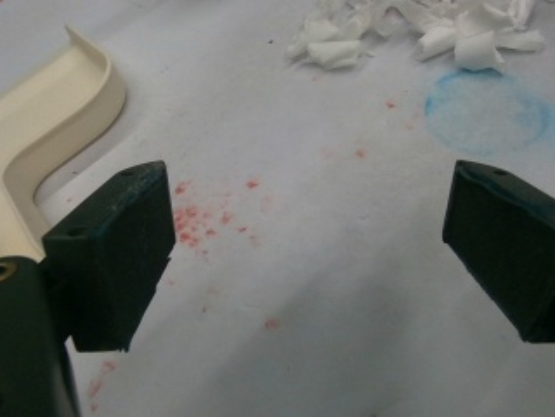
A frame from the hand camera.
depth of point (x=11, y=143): 208 millimetres.
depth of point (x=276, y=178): 154 millimetres.
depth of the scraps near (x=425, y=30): 177 millimetres.
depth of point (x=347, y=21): 196 millimetres.
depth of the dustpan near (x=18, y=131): 213 millimetres.
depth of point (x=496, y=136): 140 millimetres.
